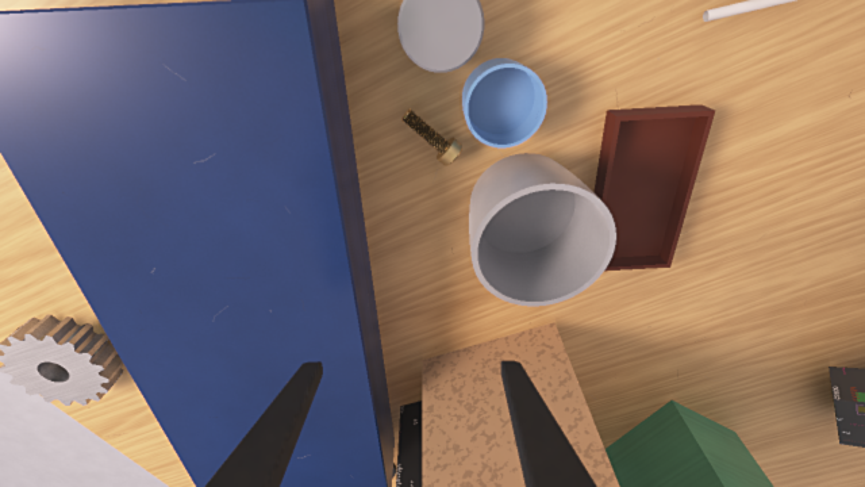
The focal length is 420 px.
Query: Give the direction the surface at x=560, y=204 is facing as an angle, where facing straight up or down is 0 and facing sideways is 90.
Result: 0°
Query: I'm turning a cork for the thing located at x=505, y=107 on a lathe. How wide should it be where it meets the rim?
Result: 3cm
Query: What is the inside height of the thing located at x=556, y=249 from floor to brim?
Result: 3cm
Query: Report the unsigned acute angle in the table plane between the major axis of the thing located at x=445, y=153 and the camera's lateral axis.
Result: 41°
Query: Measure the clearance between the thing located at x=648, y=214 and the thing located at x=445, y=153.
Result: 6cm
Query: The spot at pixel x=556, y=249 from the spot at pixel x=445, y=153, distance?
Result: 7cm
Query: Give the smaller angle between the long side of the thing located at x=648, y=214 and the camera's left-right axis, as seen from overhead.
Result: 87°
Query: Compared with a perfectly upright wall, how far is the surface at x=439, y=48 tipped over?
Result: 90°
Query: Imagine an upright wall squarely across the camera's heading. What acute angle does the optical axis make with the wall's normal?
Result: 59°
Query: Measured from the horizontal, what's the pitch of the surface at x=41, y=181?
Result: 0°
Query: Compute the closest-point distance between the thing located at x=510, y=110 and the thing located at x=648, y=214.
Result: 3cm
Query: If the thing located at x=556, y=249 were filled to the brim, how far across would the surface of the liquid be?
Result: 5cm
